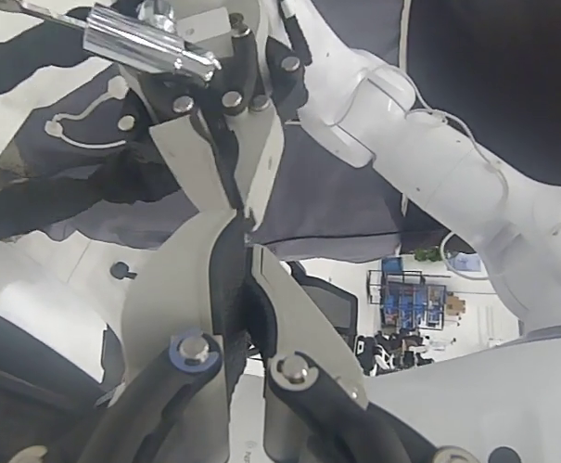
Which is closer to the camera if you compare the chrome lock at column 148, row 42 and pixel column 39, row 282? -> the chrome lock at column 148, row 42
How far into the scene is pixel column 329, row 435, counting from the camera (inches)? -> ~3.0 inches
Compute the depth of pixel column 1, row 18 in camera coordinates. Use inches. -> ~16.6 inches
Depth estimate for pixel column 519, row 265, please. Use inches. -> ~18.0 inches
